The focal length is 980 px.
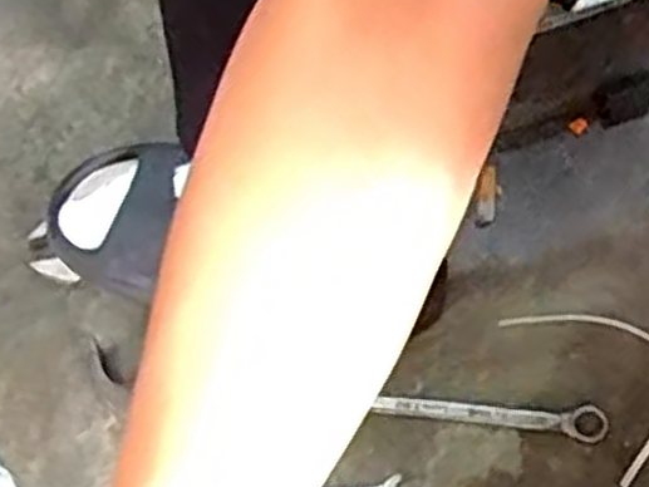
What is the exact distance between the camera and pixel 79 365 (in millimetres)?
700

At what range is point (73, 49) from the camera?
2.731 feet

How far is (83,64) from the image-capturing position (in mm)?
827

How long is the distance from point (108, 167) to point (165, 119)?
123mm

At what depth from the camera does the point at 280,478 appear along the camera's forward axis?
30.8 cm

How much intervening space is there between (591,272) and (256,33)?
470mm

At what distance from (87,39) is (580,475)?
21.02 inches

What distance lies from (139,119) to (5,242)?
14.7cm

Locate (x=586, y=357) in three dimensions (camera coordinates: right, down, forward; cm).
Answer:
(18.6, 8.1, 68.6)

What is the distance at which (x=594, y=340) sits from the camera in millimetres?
693

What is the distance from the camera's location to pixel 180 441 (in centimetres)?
29.3

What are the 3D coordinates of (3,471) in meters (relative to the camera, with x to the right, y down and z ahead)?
(-0.221, 0.157, 0.665)

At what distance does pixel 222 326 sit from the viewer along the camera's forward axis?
0.978 feet

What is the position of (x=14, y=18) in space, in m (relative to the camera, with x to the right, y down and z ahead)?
(-0.269, -0.195, 0.865)

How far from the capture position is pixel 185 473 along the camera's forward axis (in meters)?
0.29

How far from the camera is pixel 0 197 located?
0.77 m
